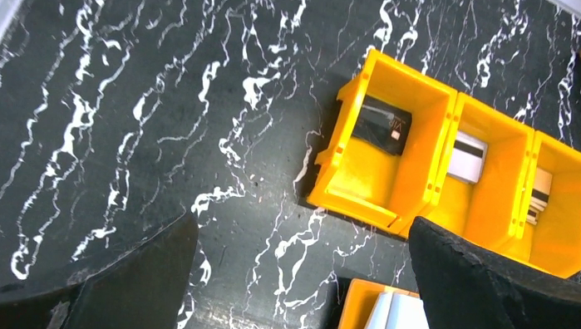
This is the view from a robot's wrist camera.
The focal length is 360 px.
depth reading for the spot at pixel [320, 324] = 42.0 centimetres
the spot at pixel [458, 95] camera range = 41.6 centimetres
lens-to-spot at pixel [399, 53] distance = 49.8 centimetres
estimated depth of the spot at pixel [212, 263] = 40.3 centimetres
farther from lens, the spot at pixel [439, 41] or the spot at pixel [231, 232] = the spot at pixel [439, 41]
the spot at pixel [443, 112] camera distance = 41.3 centimetres
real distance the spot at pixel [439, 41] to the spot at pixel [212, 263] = 43.5 centimetres
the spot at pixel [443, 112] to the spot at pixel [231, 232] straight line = 28.2 centimetres
